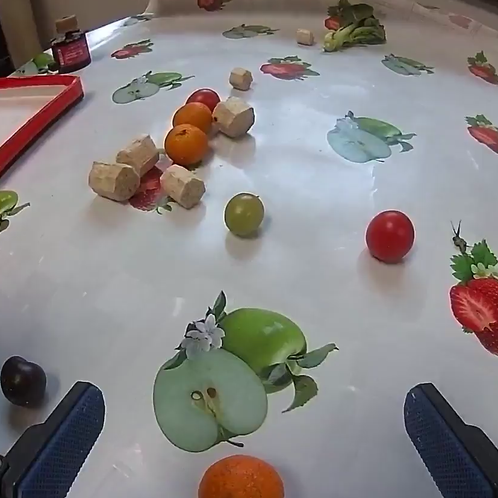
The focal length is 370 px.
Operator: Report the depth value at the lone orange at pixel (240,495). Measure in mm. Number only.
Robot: 129
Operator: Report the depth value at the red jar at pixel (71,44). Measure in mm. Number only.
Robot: 426
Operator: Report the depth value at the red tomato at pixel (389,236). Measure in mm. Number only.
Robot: 218
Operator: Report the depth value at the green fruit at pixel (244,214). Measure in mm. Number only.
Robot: 234
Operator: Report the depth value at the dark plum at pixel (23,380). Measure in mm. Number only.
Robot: 163
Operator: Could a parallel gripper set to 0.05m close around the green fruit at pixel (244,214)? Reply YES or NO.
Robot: YES
